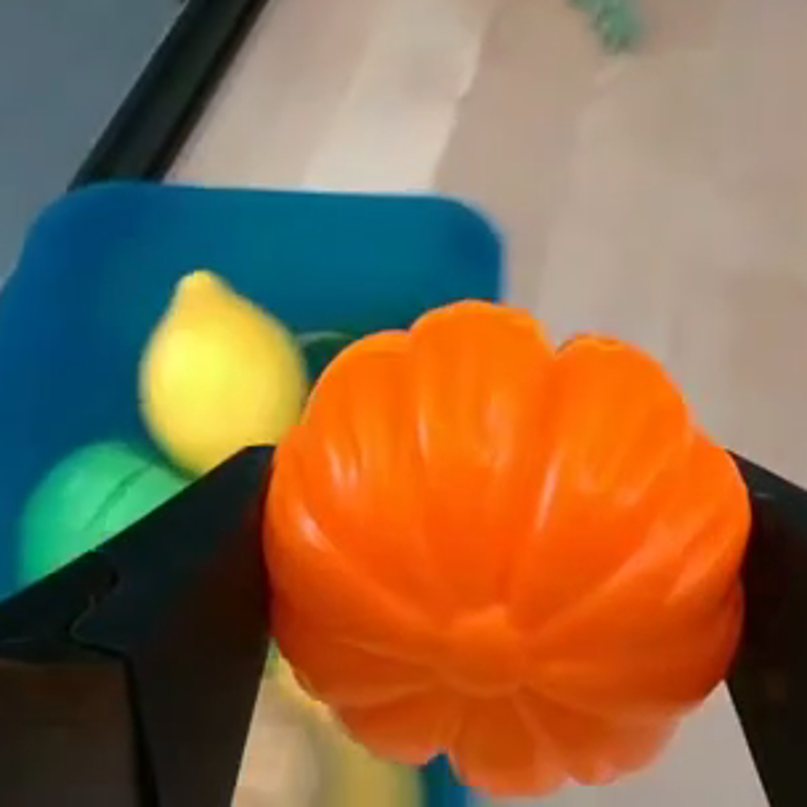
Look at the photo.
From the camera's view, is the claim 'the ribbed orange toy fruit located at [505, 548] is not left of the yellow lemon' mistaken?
No.

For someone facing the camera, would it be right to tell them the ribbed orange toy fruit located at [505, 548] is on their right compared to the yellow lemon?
No.

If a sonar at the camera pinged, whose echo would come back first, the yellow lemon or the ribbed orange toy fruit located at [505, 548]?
The ribbed orange toy fruit.

